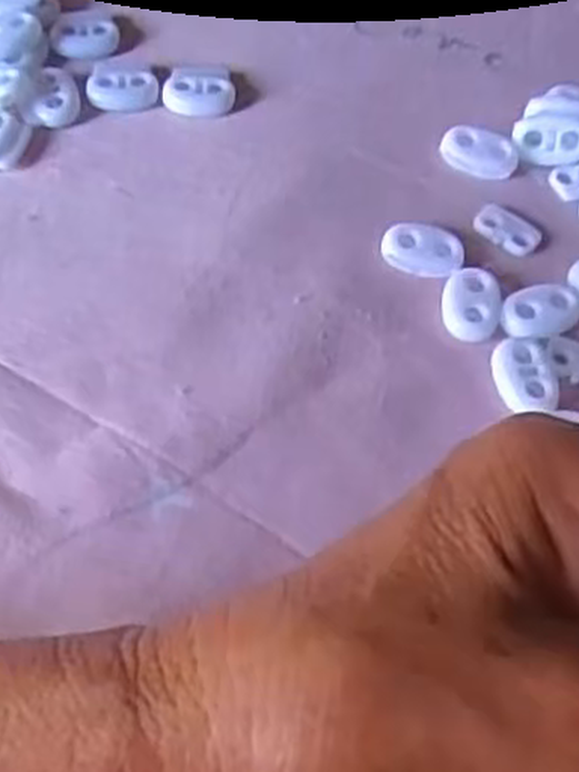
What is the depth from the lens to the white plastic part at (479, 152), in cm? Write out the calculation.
Edges: (440, 140), (517, 168)
Real span across the line of sight ≈ 2.4 cm
Apparent span = √((517 - 440)² + (168 - 140)²) = 82 px
Focal length ≈ 1060 px
Depth = focal length · real span / apparent span = 1060 · 2.4 / 82 = 31.0 cm
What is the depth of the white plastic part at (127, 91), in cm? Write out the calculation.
Edges: (85, 86), (160, 89)
Real span across the line of sight ≈ 2.4 cm
Apparent span = √((160 - 85)² + (89 - 86)²) = 75 px
Depth = focal length · real span / apparent span = 1060 · 2.4 / 75 = 33.9 cm
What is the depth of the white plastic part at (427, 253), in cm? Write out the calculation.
Edges: (379, 244), (465, 256)
Real span across the line of sight ≈ 2.4 cm
Apparent span = √((465 - 379)² + (256 - 244)²) = 87 px
Depth = focal length · real span / apparent span = 1060 · 2.4 / 87 = 29.2 cm
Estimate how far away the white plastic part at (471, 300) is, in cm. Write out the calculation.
Edges: (471, 267), (471, 343)
Real span across the line of sight ≈ 2.1 cm
Apparent span = 343 - 267 = 76 px
Depth = focal length · real span / apparent span = 1060 · 2.1 / 76 = 29.3 cm
